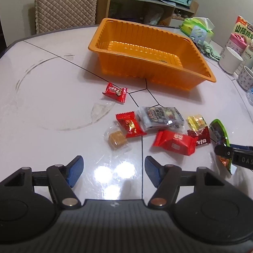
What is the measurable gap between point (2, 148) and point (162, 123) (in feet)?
0.873

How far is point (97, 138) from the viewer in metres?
0.230

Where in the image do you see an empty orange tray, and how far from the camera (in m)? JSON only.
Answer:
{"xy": [148, 74], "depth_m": 0.306}

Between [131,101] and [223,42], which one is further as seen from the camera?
[223,42]

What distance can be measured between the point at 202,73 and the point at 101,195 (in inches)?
13.26

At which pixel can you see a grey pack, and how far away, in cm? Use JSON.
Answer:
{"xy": [160, 115], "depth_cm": 24.8}

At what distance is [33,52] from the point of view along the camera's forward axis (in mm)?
314

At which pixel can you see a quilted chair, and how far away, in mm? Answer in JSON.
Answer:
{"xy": [63, 11], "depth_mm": 734}

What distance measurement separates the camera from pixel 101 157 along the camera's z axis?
21.5 cm

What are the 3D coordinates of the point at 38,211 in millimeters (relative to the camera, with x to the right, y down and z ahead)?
(-35, 36, 47)

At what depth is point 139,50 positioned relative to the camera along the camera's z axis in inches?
15.62

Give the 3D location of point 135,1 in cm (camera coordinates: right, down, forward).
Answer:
(11.3, -119.1, 107.8)

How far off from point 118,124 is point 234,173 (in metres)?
0.264

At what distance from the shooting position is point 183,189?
8.31 inches

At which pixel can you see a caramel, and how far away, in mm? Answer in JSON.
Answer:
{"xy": [117, 138], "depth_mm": 219}

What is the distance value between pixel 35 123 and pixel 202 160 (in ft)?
0.985

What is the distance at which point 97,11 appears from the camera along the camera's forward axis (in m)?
0.838

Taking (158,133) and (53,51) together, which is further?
(53,51)

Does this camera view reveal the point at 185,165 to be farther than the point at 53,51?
No

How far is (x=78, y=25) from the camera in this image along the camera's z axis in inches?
34.30

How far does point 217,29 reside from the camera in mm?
955
